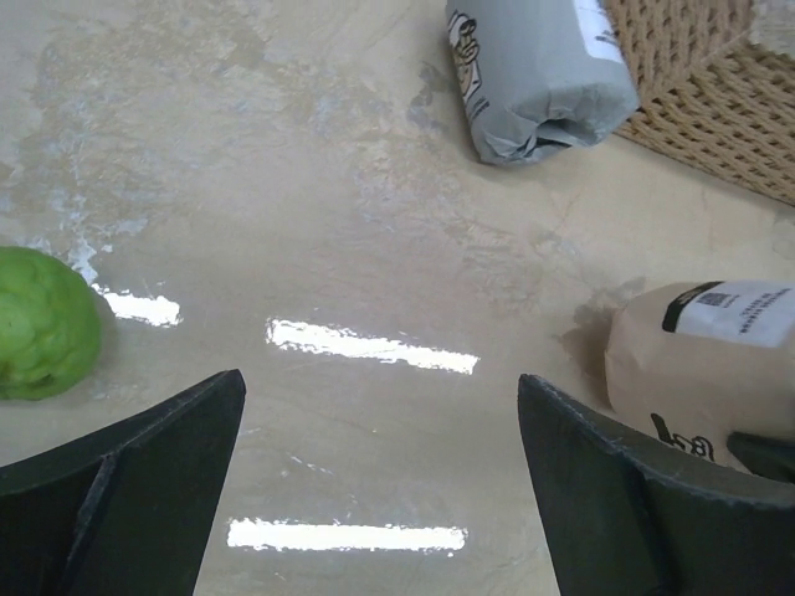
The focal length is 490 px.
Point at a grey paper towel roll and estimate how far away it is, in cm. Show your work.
Location: (544, 80)
Edge pixels: (461, 88), (620, 52)
Apparent span = sqrt((620 - 461)^2 + (88 - 52)^2) = 163 px
Actual span ≈ 10.6 cm
Distance from the camera = focal length * actual span / apparent span = 490 * 10.6 / 163 = 31.9 cm
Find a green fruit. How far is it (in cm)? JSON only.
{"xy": [51, 328], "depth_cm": 20.2}
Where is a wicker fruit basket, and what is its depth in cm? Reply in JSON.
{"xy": [716, 112], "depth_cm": 39.7}
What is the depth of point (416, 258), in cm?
34.6
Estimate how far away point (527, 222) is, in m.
0.389
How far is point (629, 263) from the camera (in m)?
0.425
